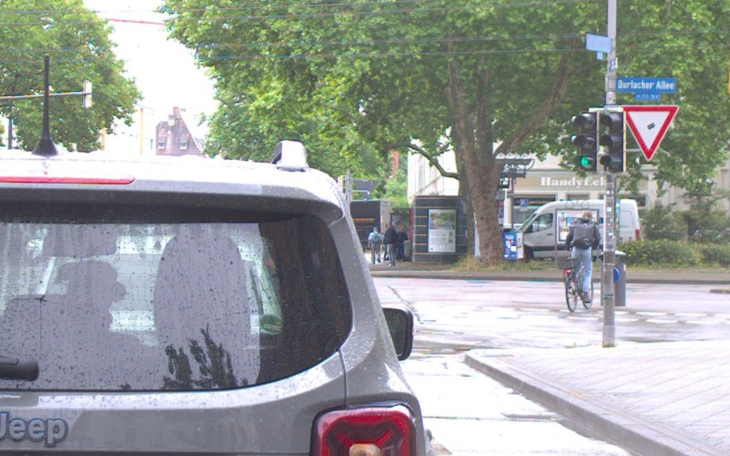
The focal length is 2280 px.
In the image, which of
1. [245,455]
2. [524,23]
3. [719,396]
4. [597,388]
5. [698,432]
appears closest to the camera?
[245,455]

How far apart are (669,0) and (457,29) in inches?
260

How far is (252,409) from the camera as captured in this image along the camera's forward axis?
441 cm

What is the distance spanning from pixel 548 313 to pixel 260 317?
34178mm

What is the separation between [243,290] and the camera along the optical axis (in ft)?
14.5

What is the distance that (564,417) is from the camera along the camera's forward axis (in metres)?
19.4

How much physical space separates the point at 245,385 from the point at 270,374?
0.08 meters

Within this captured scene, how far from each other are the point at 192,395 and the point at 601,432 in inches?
567

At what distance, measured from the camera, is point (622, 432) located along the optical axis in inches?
693

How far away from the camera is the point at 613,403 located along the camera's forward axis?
19.3 meters

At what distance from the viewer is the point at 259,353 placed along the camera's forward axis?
14.7 ft

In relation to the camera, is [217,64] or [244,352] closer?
[244,352]

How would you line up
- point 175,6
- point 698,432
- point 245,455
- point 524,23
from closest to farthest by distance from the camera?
point 245,455 → point 698,432 → point 524,23 → point 175,6

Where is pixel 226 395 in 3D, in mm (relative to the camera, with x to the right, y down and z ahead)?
(-269, 323, 4418)

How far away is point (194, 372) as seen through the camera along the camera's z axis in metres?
4.32

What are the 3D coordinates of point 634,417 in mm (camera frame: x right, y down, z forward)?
(2085, 1453, 17737)

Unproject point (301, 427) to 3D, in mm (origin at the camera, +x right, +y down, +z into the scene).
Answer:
(-122, 386, 4431)

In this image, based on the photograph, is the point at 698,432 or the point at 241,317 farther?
the point at 698,432

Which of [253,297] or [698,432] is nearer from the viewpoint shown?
[253,297]

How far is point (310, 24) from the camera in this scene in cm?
7222

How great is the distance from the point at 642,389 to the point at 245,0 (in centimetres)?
5398

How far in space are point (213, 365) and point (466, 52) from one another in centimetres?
7455

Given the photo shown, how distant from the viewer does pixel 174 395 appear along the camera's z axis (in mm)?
4376
